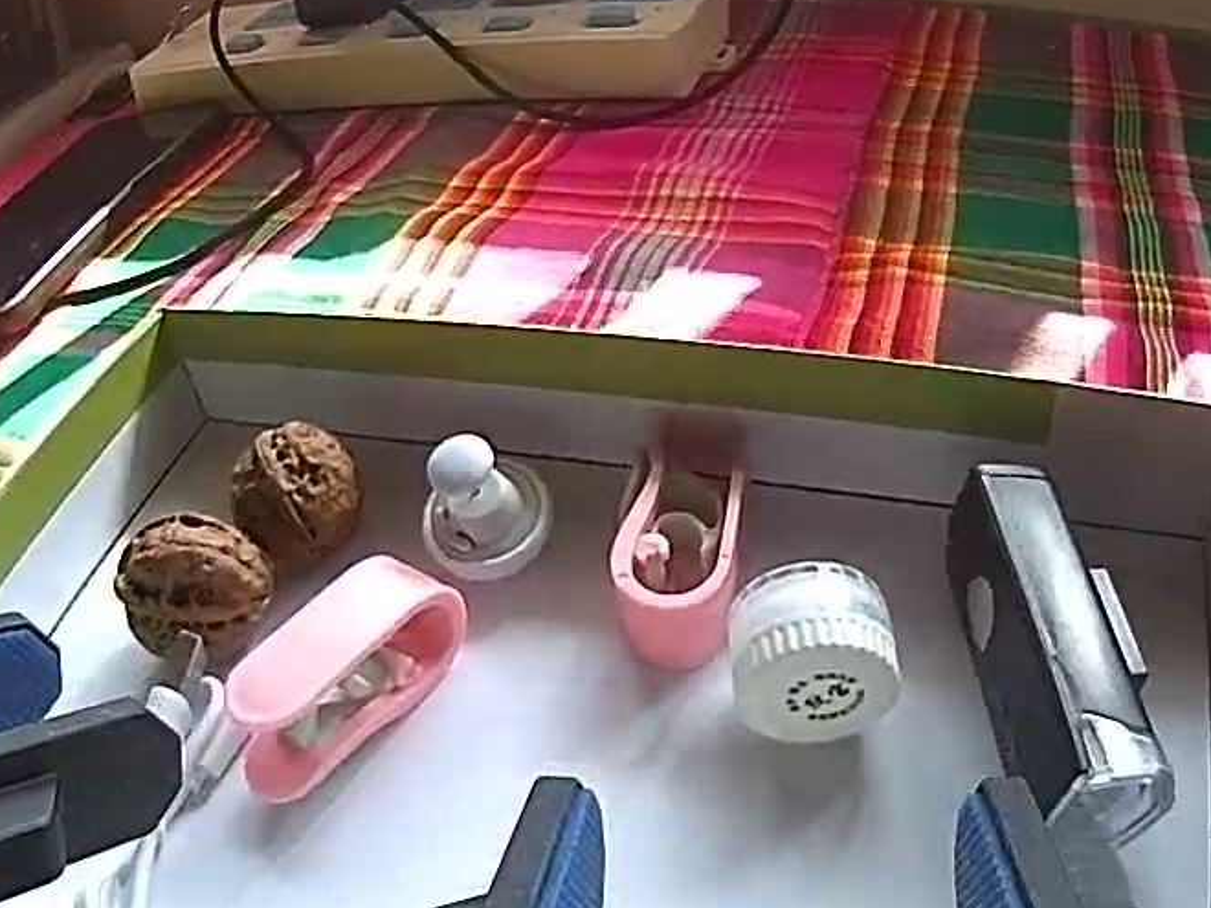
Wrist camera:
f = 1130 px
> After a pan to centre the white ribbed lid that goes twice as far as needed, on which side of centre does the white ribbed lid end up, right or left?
left
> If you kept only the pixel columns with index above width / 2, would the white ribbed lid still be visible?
yes
